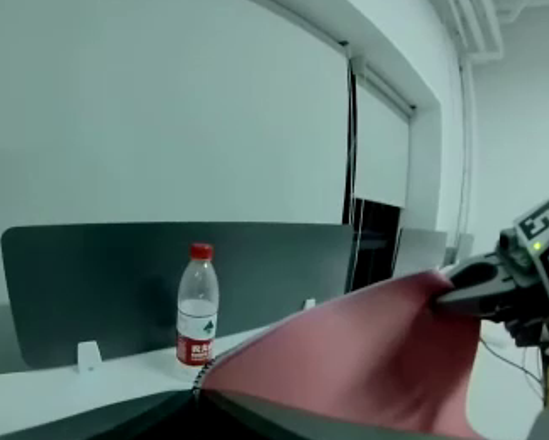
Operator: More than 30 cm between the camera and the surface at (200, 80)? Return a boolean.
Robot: True
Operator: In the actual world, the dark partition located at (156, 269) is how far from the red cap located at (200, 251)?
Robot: About 10.3 cm.
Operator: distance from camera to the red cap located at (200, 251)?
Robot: About 35.2 cm.
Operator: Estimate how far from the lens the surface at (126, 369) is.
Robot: About 33.4 cm.
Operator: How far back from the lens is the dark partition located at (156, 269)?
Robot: About 38.5 cm.
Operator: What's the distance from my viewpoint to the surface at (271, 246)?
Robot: About 55.9 cm.
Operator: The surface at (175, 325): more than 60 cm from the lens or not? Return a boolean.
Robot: False
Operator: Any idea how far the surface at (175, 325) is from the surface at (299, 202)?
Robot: About 60.7 cm.
